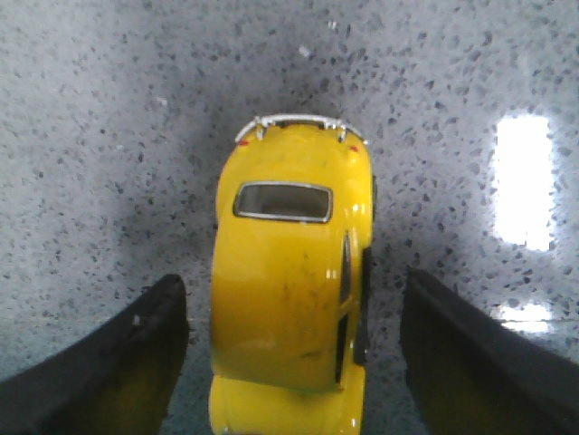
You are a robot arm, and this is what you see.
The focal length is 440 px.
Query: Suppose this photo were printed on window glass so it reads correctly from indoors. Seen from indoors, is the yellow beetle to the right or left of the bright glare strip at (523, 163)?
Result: left
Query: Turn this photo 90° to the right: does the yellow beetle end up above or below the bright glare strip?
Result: above
